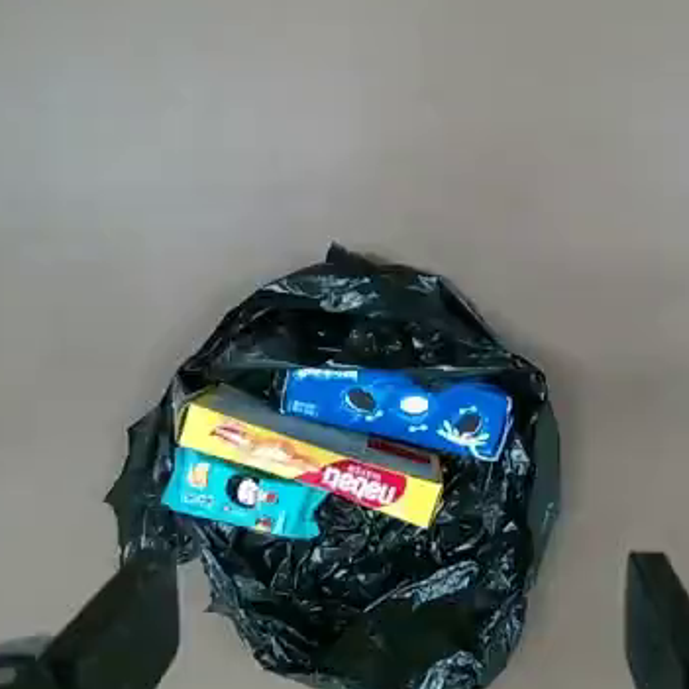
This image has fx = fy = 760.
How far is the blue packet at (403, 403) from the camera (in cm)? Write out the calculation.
True size ≈ 17.9 cm
Endpoints: (285, 377), (509, 427)
Size in pixels = √((509 − 285)² + (427 − 377)²) = 230 px
Depth = focal length × true size ÷ size in pixels = 760 × 17.9 ÷ 230 = 59.1 cm
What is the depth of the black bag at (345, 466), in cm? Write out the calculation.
True size ≈ 33.7 cm
Endpoints: (198, 351), (524, 606)
Size in pixels = √((524 − 198)² + (606 − 351)²) = 414 px
Depth = focal length × true size ÷ size in pixels = 760 × 33.7 ÷ 414 = 61.9 cm
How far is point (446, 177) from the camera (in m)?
0.629
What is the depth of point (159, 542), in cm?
66.0
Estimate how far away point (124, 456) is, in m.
0.661
